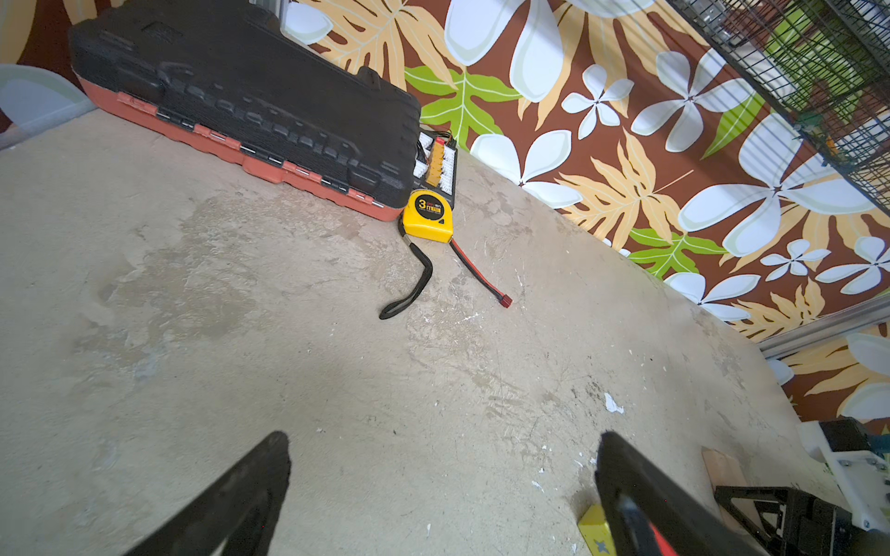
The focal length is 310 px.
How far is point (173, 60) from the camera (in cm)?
24.2
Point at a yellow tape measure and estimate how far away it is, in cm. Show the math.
Pixel: (428, 223)
Opposite edges: (425, 238), (434, 192)
Apparent size = sqrt((434 - 425)^2 + (238 - 192)^2) = 47 px
Real size ≈ 5.5 cm
Distance from the camera = focal length * real size / apparent size = 310 * 5.5 / 47 = 36.3 cm
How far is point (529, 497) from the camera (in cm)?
25.6
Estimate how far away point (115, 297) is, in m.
0.20
